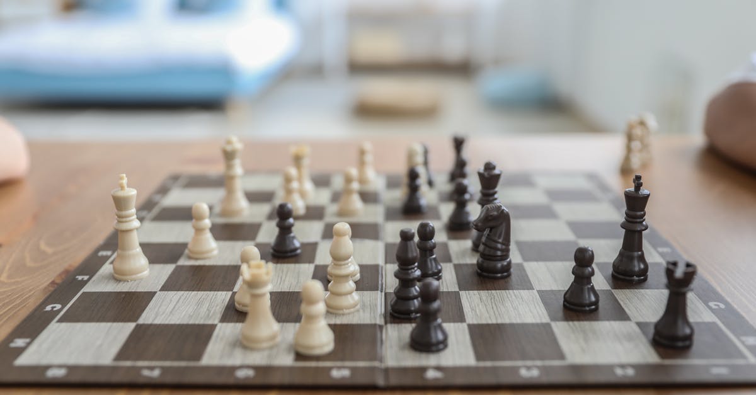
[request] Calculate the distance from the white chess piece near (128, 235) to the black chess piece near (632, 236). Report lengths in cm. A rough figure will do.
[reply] About 28 centimetres
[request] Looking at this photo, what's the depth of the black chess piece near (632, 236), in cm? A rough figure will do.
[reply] About 63 centimetres
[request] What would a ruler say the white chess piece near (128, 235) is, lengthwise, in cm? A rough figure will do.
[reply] About 6 centimetres
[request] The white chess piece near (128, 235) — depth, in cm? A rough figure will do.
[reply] About 63 centimetres
